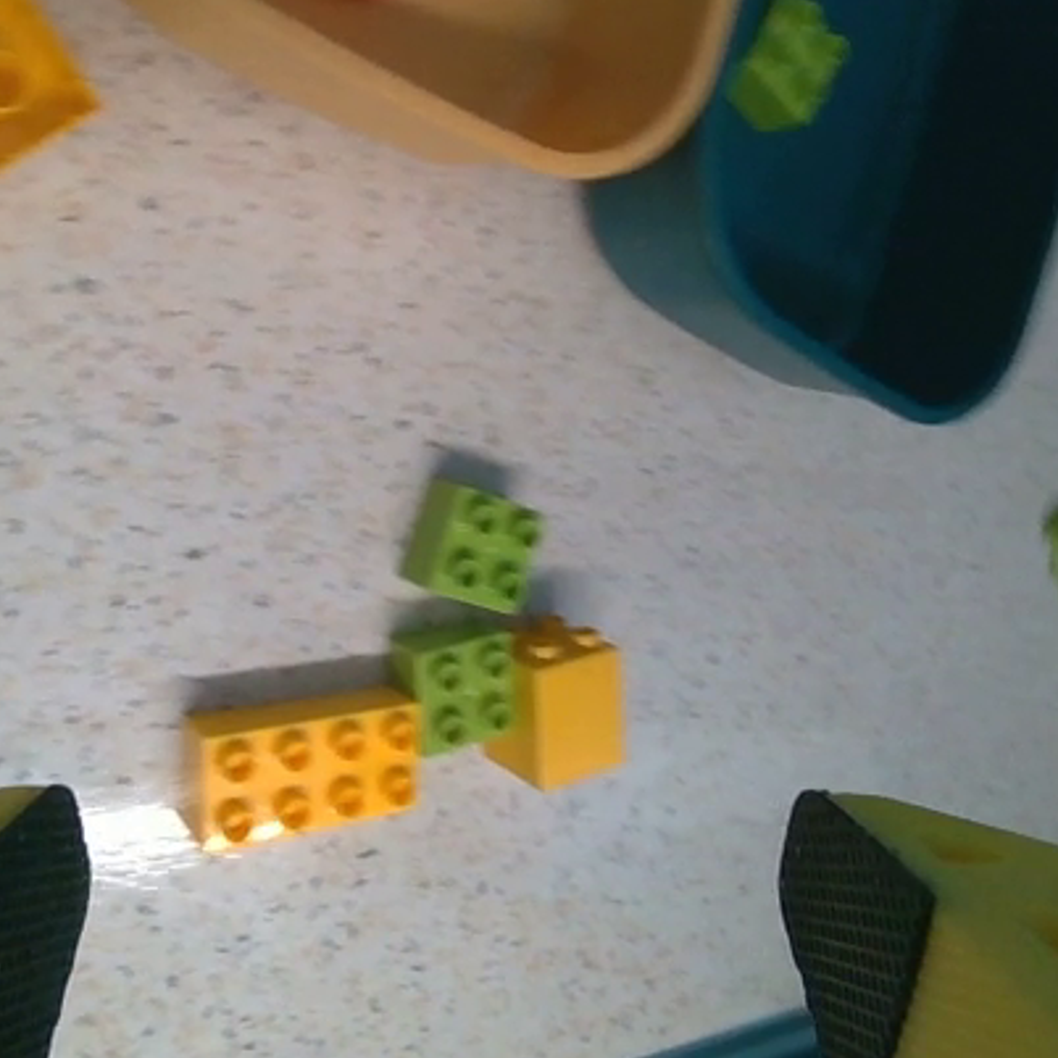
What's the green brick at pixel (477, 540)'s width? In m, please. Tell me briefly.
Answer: Roughly 0.035 meters.
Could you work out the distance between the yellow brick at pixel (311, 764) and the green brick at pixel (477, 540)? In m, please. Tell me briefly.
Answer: That's roughly 0.077 meters.
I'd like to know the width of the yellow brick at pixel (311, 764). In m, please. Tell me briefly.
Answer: The yellow brick at pixel (311, 764): about 0.034 meters.
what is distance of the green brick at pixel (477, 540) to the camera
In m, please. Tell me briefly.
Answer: Approximately 0.294 meters.
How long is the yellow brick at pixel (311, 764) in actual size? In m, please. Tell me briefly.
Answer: close to 0.064 meters
